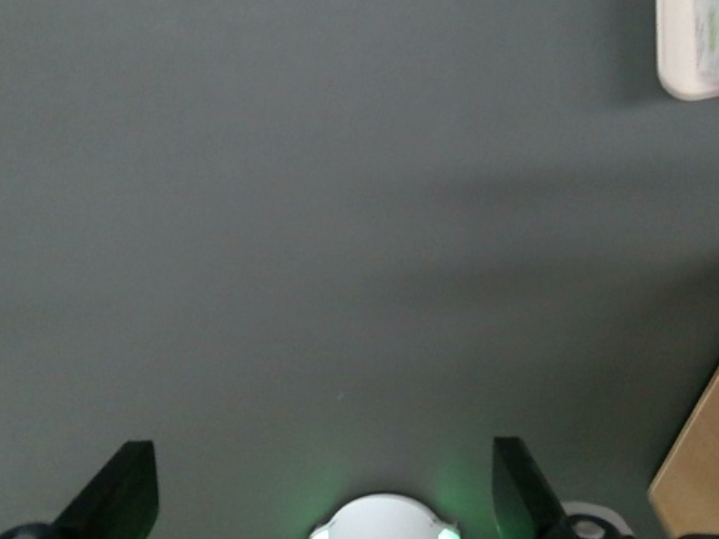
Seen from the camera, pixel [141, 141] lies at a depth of 563 mm.
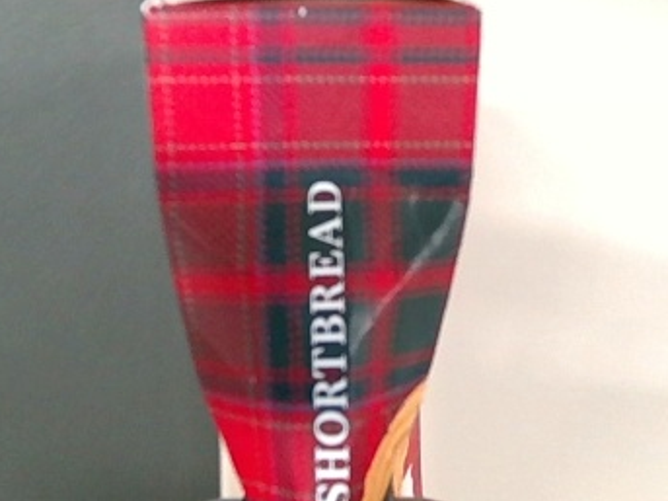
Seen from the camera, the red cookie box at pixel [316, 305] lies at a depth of 98 mm.
